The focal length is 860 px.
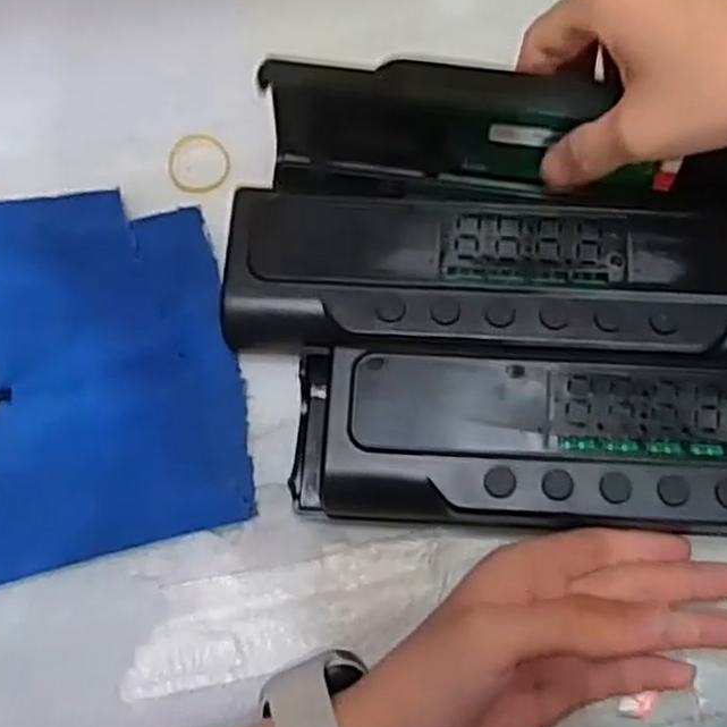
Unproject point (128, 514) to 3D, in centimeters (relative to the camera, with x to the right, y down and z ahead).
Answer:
(-9.5, 6.2, 35.5)

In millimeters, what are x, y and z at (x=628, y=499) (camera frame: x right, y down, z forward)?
(100, 51, 316)

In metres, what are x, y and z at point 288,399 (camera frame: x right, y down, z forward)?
(-0.032, 0.016, 0.376)

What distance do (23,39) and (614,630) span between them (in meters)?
0.377

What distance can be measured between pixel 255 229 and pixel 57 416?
0.115m

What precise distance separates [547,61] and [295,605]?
0.788 ft

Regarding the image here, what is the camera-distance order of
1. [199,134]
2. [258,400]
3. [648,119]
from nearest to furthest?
[648,119]
[258,400]
[199,134]

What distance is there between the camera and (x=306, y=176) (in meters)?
0.388

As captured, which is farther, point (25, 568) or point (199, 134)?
point (199, 134)

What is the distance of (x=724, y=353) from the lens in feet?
1.100

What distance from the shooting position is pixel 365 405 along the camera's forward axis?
13.23 inches

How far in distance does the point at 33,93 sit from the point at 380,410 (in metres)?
0.232

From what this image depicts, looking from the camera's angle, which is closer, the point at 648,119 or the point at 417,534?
the point at 648,119

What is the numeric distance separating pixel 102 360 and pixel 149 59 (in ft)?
0.491

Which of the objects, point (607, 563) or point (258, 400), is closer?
point (607, 563)

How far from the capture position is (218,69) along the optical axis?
0.425 meters

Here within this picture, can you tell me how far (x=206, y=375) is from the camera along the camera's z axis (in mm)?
374

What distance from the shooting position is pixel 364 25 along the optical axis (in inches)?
17.34

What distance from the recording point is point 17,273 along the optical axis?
39.0 cm

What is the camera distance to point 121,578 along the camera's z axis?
1.133ft

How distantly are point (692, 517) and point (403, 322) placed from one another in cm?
13.5

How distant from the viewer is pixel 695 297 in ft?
1.128

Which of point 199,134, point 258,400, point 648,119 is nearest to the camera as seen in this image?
point 648,119
